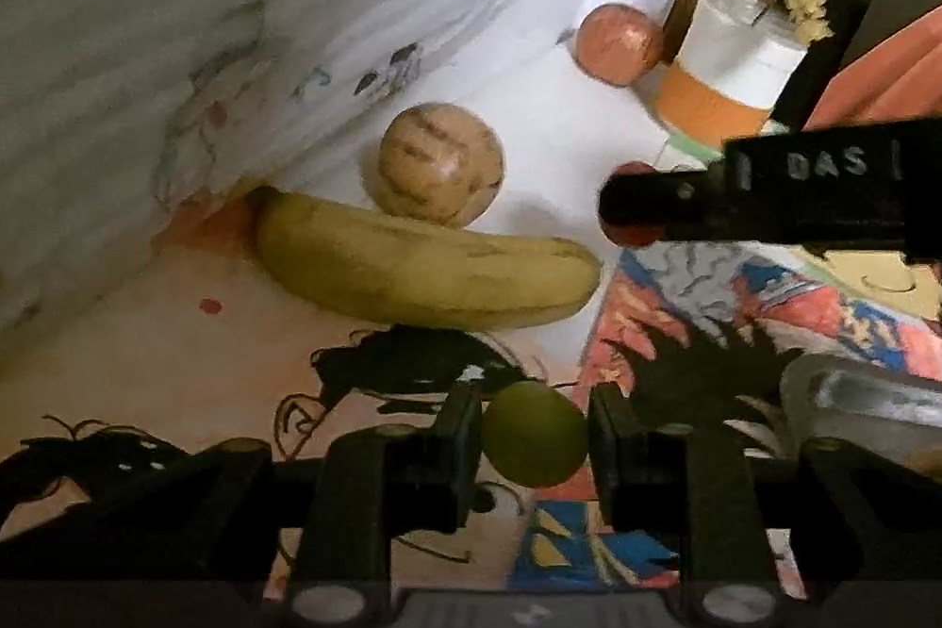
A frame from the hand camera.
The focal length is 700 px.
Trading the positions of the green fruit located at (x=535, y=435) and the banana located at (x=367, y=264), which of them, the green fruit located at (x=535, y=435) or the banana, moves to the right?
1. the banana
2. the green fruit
1.
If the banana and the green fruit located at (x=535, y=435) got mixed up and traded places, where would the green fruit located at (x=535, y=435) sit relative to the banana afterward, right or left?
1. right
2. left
2.
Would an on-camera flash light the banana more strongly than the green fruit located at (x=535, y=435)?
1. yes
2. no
2.
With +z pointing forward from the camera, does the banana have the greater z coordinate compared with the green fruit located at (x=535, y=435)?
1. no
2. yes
2.
